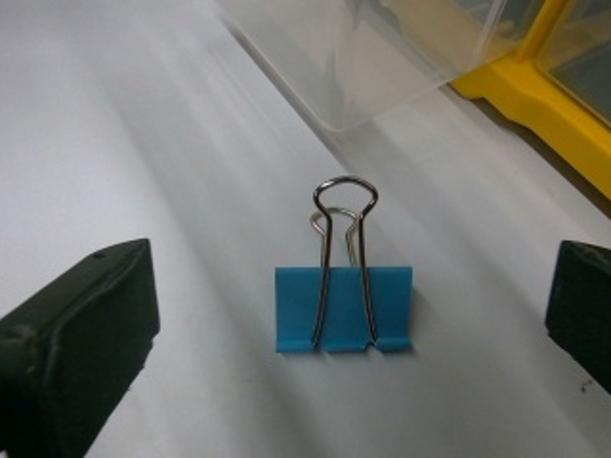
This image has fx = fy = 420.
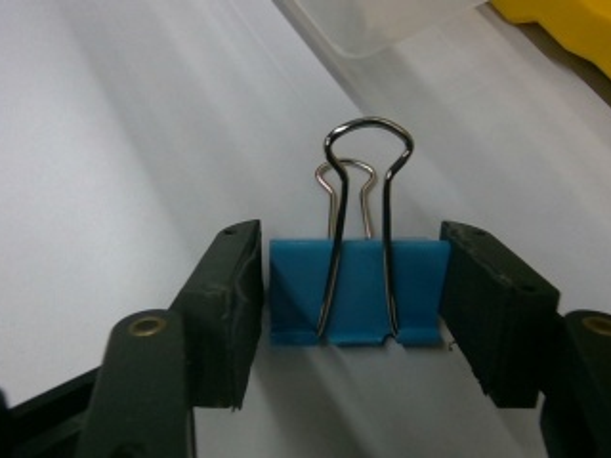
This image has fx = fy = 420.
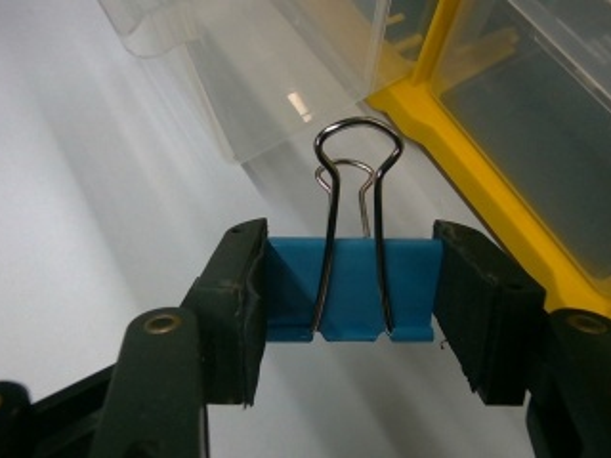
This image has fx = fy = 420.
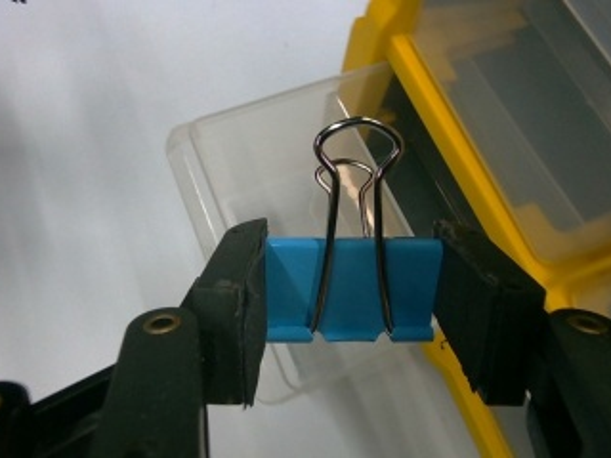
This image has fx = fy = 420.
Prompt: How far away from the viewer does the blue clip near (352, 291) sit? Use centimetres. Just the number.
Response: 8.4

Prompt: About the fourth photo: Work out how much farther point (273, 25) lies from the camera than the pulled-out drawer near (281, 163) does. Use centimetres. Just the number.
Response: 9.5

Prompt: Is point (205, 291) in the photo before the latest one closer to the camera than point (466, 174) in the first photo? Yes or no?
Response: Yes

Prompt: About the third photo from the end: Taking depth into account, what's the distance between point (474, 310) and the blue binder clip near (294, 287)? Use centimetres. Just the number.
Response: 3.5

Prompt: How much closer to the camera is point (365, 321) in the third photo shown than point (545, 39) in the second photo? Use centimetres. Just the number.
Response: 6.7

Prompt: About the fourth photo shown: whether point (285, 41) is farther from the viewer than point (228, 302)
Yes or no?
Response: Yes

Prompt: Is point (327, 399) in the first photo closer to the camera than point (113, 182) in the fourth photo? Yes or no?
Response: Yes

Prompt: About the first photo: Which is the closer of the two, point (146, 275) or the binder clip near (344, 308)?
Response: point (146, 275)

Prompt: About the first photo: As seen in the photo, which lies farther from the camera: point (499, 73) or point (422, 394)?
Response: point (499, 73)

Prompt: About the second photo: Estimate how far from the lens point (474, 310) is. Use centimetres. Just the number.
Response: 7.4

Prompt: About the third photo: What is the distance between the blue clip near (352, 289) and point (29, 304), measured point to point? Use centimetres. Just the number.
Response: 15.1

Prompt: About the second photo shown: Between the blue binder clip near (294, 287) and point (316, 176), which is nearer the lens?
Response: blue binder clip near (294, 287)

